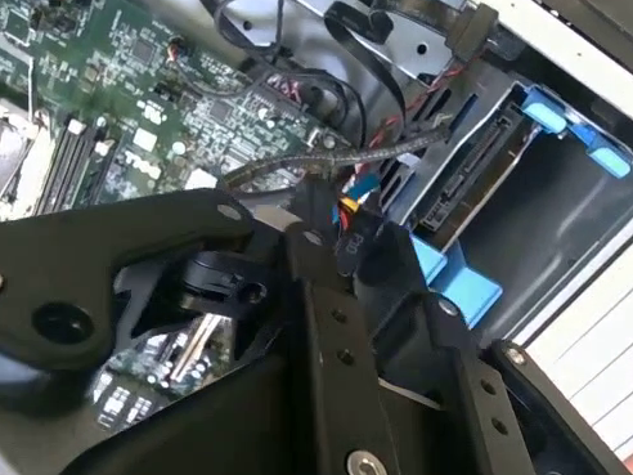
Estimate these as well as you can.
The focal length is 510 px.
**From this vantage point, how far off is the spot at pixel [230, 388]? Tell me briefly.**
From the viewpoint of this photo, the spot at pixel [230, 388] is 7.7 cm away.

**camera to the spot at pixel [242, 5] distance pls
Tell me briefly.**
Along the camera's viewing axis, the spot at pixel [242, 5] is 32.1 cm out.

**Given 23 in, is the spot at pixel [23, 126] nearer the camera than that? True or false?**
True.

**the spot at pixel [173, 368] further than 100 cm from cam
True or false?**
False.

